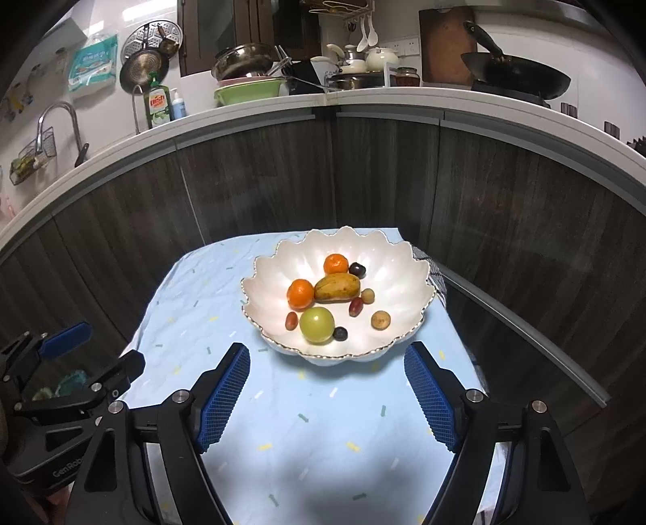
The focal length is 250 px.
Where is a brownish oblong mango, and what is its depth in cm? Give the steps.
Position in the image: (337, 288)
Edge pixels: (314, 288), (360, 286)
Apparent size = sqrt((360 - 314)^2 + (288 - 286)^2) = 46 px
Actual size: about 7.2 cm
Depth = focal length * actual size / apparent size = 250 * 7.2 / 46 = 39.1 cm
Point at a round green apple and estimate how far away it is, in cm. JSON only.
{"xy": [317, 324], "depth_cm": 31.6}
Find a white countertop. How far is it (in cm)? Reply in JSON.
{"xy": [404, 97], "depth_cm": 38.3}
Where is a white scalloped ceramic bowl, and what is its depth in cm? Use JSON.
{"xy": [408, 279], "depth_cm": 38.4}
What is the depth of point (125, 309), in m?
0.562
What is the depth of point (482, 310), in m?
0.469
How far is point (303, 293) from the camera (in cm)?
37.2
